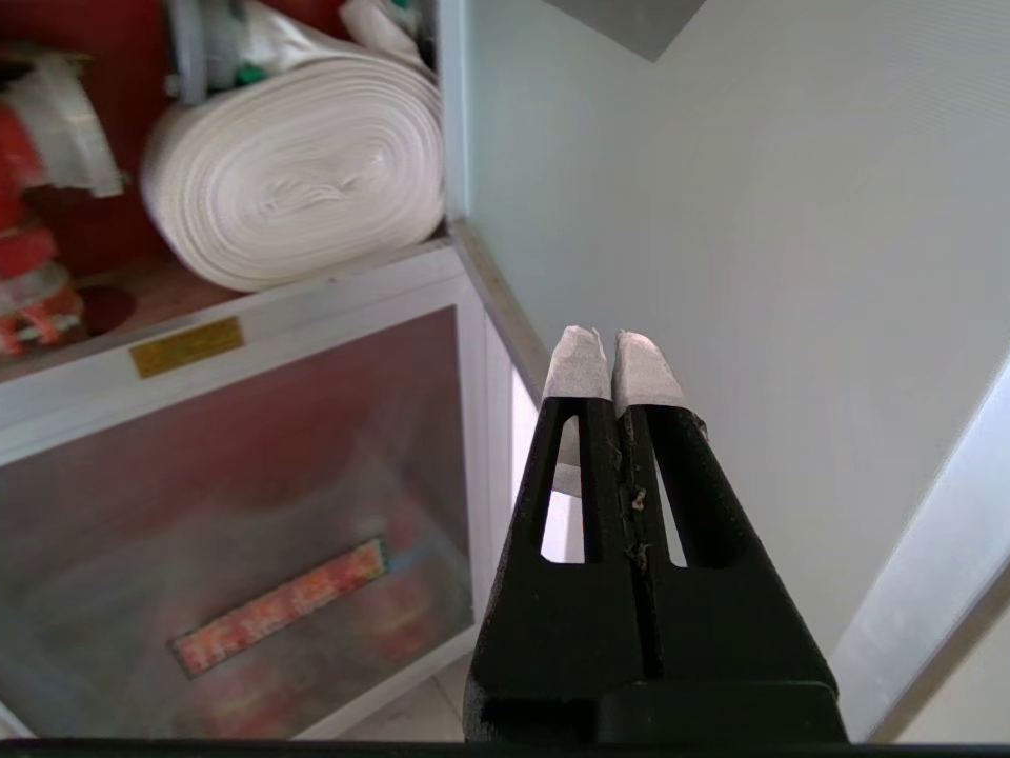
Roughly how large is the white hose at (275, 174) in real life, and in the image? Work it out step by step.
Actual span ≈ 27.1 cm
Edges: (151, 213), (439, 123)
Span in the image = √((439 − 151)² + (213 − 123)²) = 302 px
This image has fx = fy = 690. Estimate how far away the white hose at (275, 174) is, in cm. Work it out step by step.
Depth = focal length × actual span ÷ span in the image = 690 × 27.1 ÷ 302 = 61.9 cm
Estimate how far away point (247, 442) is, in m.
0.707
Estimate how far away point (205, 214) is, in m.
0.598
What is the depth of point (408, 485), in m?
0.897
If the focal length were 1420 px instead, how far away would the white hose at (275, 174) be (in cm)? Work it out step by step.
Depth = focal length × actual span ÷ span in the image = 1420 × 27.1 ÷ 302 = 127.4 cm
